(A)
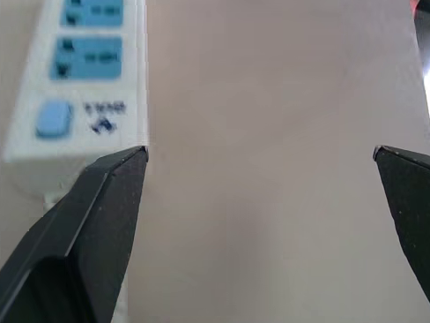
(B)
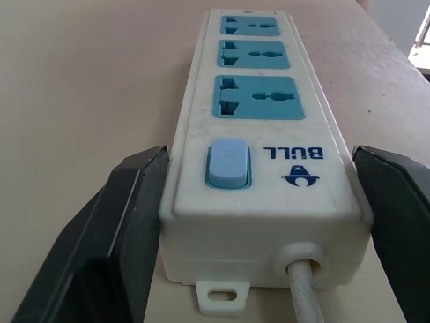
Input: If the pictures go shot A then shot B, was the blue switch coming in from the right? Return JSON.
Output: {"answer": "no"}
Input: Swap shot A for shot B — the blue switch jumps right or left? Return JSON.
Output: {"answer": "right"}
